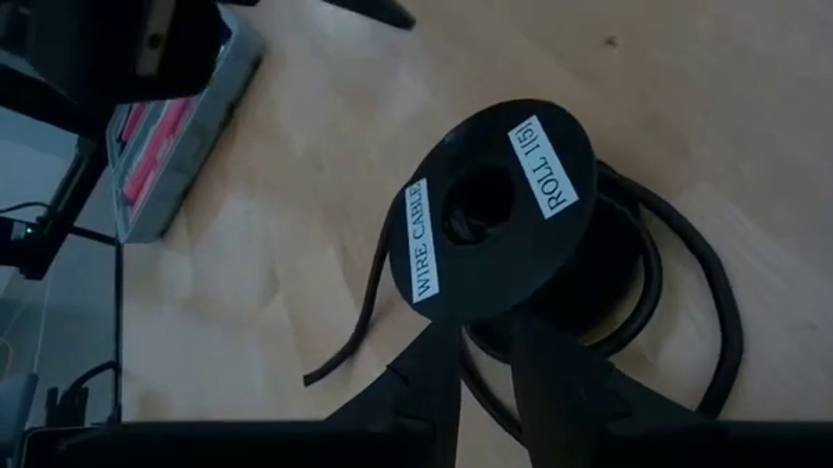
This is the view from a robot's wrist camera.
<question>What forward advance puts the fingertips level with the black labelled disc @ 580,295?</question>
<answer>0.017 m</answer>
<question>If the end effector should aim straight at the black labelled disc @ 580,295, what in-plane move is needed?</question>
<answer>0.026 m to the right; 0.000 m up</answer>
